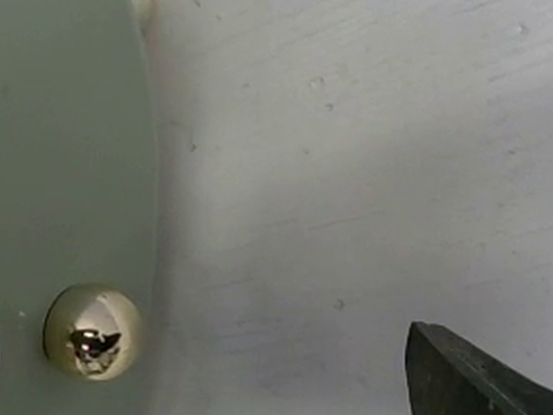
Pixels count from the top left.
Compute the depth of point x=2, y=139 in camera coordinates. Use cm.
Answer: 14.3 cm
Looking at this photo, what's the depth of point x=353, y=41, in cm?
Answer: 20.4 cm
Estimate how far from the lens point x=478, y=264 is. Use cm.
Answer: 19.7 cm
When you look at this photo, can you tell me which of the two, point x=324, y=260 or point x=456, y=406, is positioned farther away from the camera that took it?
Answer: point x=324, y=260
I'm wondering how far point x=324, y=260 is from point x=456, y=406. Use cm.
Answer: 9.7 cm
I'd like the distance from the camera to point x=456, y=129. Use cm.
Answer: 19.6 cm
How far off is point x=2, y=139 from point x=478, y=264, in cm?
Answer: 12.0 cm
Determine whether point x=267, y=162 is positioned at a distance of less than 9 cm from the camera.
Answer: no
